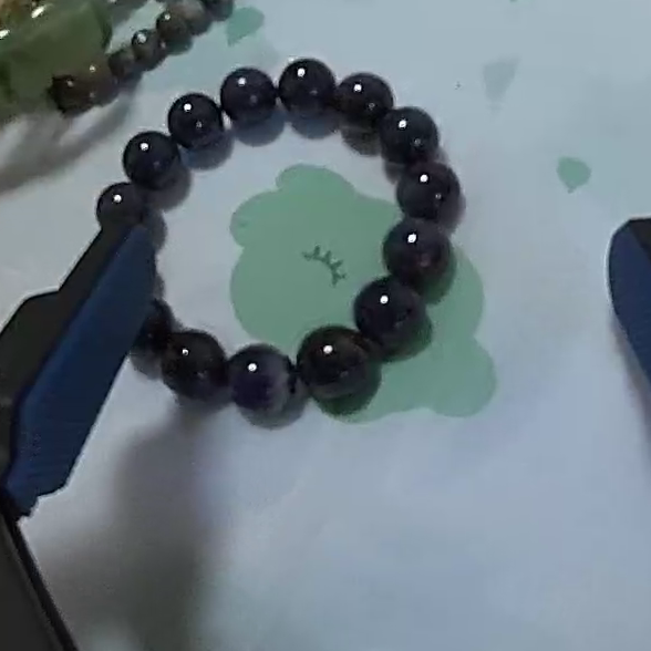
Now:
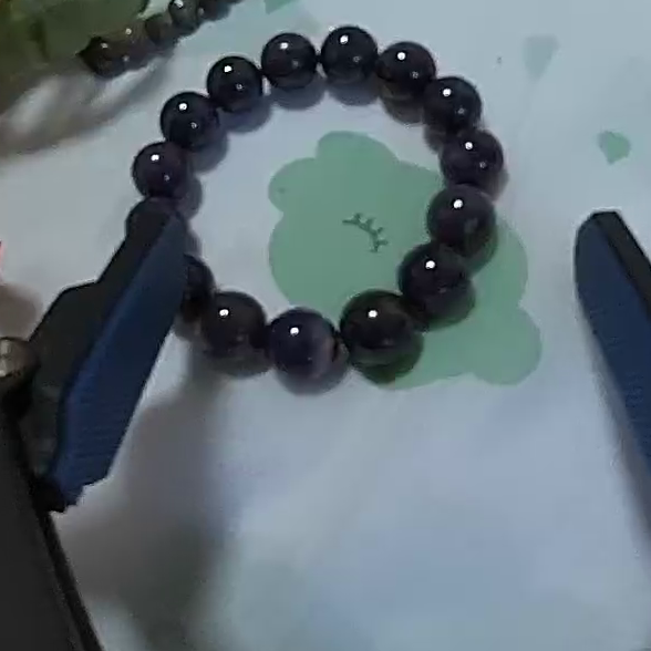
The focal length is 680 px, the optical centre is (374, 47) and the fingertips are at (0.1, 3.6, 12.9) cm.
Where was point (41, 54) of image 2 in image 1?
[7, 96]
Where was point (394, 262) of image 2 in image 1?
[350, 297]
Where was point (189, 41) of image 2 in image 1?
[153, 76]
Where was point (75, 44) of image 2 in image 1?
[40, 84]
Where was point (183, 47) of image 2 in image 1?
[146, 81]
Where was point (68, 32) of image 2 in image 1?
[32, 74]
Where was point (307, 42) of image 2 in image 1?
[264, 77]
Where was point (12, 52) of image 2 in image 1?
out of view
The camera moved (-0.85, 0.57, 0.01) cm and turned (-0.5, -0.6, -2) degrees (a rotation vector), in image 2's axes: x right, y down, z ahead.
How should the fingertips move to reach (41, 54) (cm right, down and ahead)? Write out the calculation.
Same point in image 1: (7, 96)
Lens distortion: too large to triangulate
Estimated depth ≈ 14.5 cm
Right of the camera ≈ -7.8 cm
Down from the camera ≈ 0.2 cm
Offset = (right, down, depth) - fingertips = (-7.8, 0.2, 14.5) - (0.1, 3.6, 12.9) = (-7.9, -3.4, 1.6) cm
Between the fingers? no
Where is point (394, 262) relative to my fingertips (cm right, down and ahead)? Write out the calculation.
Same point in image 1: (350, 297)
Lens distortion: too large to triangulate
Estimated depth ≈ 12.7 cm
Right of the camera ≈ 0.4 cm
Down from the camera ≈ 4.2 cm
Offset = (right, down, depth) - fingertips = (0.4, 4.2, 12.7) - (0.1, 3.6, 12.9) = (0.3, 0.6, -0.2) cm
Between the fingers? yes
